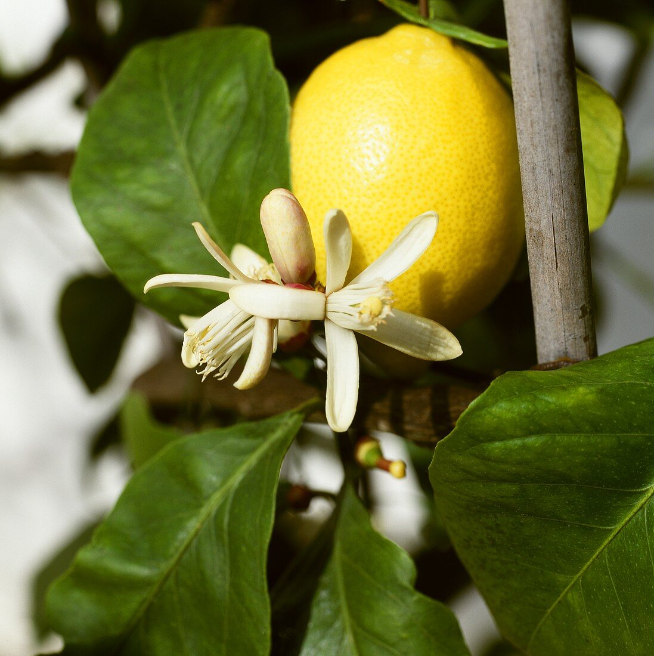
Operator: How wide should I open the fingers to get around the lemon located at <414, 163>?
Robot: 5.2 centimetres.
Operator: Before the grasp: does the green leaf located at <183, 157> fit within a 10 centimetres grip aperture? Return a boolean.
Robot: True
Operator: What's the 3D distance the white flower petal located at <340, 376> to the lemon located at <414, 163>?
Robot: 5.3 centimetres.
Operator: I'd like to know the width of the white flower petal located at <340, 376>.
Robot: 0.6 centimetres.
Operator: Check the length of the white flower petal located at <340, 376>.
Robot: 2.2 centimetres.
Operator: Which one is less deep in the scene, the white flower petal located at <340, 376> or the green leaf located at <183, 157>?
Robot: The white flower petal.
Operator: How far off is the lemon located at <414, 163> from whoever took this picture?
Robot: 21.3 centimetres.
